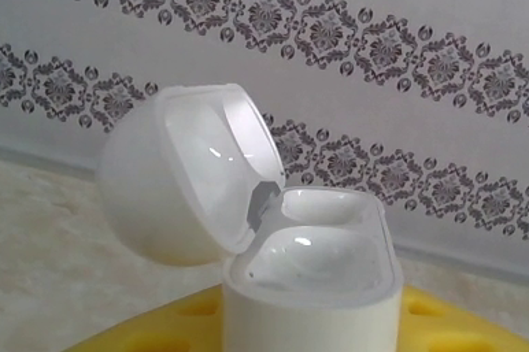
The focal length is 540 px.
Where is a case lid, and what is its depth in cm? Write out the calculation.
Location: (191, 176)
Endpoints: (155, 95), (223, 259)
Size in the image = sqrt((223 - 155)**2 + (259 - 95)**2) = 178 px
Physical size ~ 2.3 cm
Depth = focal length * physical size / size in the image = 540 * 2.3 / 178 = 7.0 cm
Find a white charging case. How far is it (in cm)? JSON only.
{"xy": [307, 333], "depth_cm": 5.6}
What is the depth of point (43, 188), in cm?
51.8
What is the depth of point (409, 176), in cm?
58.3
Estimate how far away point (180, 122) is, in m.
0.074
